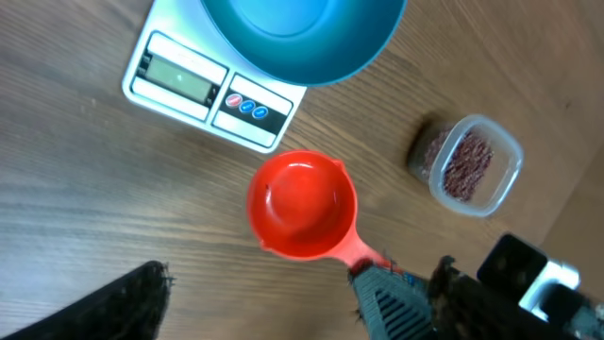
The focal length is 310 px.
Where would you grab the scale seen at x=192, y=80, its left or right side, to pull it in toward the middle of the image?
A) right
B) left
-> A
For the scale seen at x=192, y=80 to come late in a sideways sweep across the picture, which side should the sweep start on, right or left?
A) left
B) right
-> B
